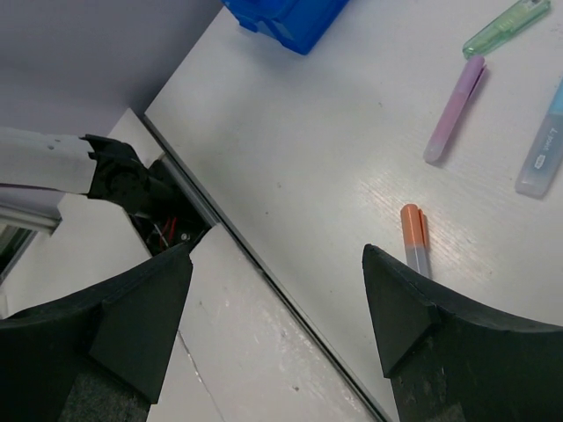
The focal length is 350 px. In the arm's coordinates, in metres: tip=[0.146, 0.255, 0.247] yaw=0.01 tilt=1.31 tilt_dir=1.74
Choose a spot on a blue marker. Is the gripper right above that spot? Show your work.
Blue marker: at (544, 157)
Where the gripper would land: (410, 307)
Gap right in the picture ≈ 0.133 m
Gap up in the picture ≈ 0.115 m
Picture right, in the arm's axes = (cos(yaw), sin(yaw)) = (cos(0.01), sin(0.01)) = (1.000, 0.010)
Picture up, in the arm's axes = (-sin(yaw), cos(yaw)) = (-0.010, 1.000)
Move = gap right * picture right + gap up * picture up = 0.133 * (1.000, 0.010) + 0.115 * (-0.010, 1.000) = (0.132, 0.116) m
Target = tip + move = (0.146, 0.255) + (0.132, 0.116) = (0.278, 0.371) m
Distance to move = sqrt(0.132^2 + 0.116^2) = 0.176 m
Lined up (within 0.02 m)? 0.176 >= 0.02, so no
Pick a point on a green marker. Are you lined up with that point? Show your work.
Green marker: at (521, 21)
Where the gripper would land: (410, 307)
Gap right in the picture ≈ 0.150 m
Gap up in the picture ≈ 0.269 m
Picture right, in the arm's axes = (cos(yaw), sin(yaw)) = (cos(0.01), sin(0.01)) = (1.000, 0.010)
Picture up, in the arm's axes = (-sin(yaw), cos(yaw)) = (-0.010, 1.000)
Move = gap right * picture right + gap up * picture up = 0.150 * (1.000, 0.010) + 0.269 * (-0.010, 1.000) = (0.147, 0.271) m
Target = tip + move = (0.146, 0.255) + (0.147, 0.271) = (0.293, 0.526) m
Distance to move = sqrt(0.147^2 + 0.271^2) = 0.308 m
Lined up (within 0.02 m)? 0.308 >= 0.02, so no
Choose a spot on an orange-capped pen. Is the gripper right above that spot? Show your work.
Orange-capped pen: at (415, 230)
Where the gripper would land: (410, 307)
Gap right in the picture ≈ 0.019 m
Gap up in the picture ≈ 0.068 m
Picture right, in the arm's axes = (cos(yaw), sin(yaw)) = (cos(0.01), sin(0.01)) = (1.000, 0.010)
Picture up, in the arm's axes = (-sin(yaw), cos(yaw)) = (-0.010, 1.000)
Move = gap right * picture right + gap up * picture up = 0.019 * (1.000, 0.010) + 0.068 * (-0.010, 1.000) = (0.018, 0.068) m
Target = tip + move = (0.146, 0.255) + (0.018, 0.068) = (0.164, 0.323) m
Distance to move = sqrt(0.018^2 + 0.068^2) = 0.070 m
Lined up (within 0.02 m)? 0.070 >= 0.02, so no
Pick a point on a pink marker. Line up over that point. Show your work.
Pink marker: at (473, 70)
Where the gripper would land: (410, 307)
Gap right in the picture ≈ 0.099 m
Gap up in the picture ≈ 0.223 m
Picture right, in the arm's axes = (cos(yaw), sin(yaw)) = (cos(0.01), sin(0.01)) = (1.000, 0.010)
Picture up, in the arm's axes = (-sin(yaw), cos(yaw)) = (-0.010, 1.000)
Move = gap right * picture right + gap up * picture up = 0.099 * (1.000, 0.010) + 0.223 * (-0.010, 1.000) = (0.097, 0.224) m
Target = tip + move = (0.146, 0.255) + (0.097, 0.224) = (0.243, 0.479) m
Distance to move = sqrt(0.097^2 + 0.224^2) = 0.244 m
Lined up before moving (within 0.02 m)? 0.244 >= 0.02, so no
